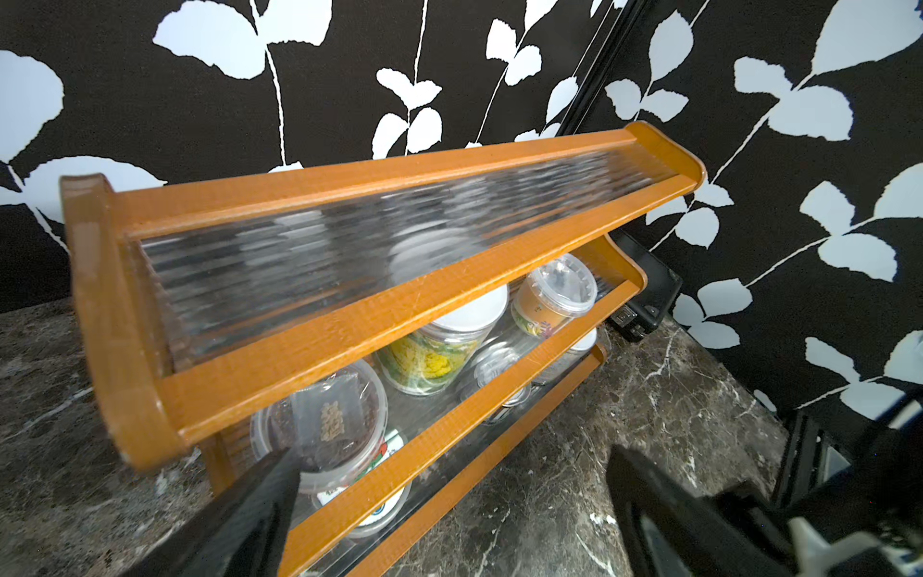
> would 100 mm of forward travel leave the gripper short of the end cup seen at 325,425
No.
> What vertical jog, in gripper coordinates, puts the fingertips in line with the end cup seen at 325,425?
59 mm down.
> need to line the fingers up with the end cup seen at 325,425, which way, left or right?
left
